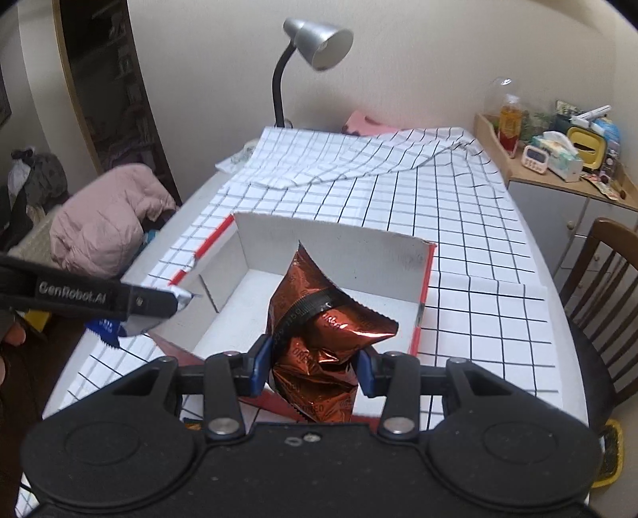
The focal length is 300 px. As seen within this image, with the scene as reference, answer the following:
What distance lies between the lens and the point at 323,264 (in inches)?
16.22

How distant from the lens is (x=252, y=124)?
0.991 meters

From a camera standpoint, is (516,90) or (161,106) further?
(161,106)

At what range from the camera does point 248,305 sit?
16.65 inches

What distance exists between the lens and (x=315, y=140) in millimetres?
796

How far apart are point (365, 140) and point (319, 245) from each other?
1.729 feet

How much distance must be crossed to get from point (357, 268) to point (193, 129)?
1022 mm

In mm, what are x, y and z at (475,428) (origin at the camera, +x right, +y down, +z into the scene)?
(35, 34, 51)

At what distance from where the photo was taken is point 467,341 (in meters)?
0.340

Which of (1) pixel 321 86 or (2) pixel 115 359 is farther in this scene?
(1) pixel 321 86

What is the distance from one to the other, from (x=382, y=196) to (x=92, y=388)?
2.107ft

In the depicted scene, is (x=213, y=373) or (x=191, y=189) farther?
(x=191, y=189)

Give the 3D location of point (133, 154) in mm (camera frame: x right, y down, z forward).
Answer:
(-2081, -1351, 2771)

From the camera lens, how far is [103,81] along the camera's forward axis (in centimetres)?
209.7

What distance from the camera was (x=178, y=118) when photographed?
100.9cm

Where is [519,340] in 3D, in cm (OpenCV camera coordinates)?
(27.7, 9.3, 32.4)

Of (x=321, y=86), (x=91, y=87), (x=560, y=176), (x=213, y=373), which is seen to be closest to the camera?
(x=213, y=373)

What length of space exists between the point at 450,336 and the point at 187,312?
13.32 inches

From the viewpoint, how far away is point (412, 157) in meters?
0.695

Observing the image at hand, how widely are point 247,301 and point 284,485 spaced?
1.305ft

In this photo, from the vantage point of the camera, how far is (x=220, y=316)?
1.350ft

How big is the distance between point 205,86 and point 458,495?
1.210 meters

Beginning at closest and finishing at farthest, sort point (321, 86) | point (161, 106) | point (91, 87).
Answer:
point (321, 86) < point (161, 106) < point (91, 87)
